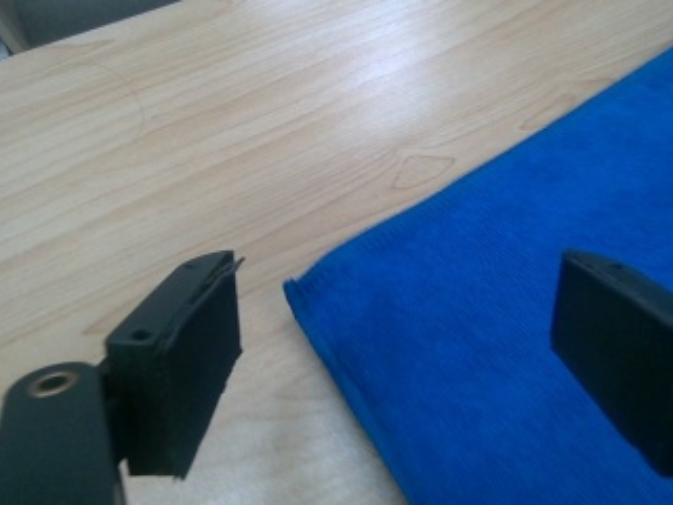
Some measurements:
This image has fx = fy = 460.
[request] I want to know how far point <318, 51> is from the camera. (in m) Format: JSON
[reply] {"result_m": 0.240}
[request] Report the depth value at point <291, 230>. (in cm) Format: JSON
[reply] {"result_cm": 17.9}
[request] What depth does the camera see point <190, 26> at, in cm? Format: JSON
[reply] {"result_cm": 25.8}
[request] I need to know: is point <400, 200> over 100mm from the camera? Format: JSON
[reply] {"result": true}
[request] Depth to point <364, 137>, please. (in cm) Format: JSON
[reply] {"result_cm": 20.5}
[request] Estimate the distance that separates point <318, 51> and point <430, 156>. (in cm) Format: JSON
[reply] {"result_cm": 9.2}
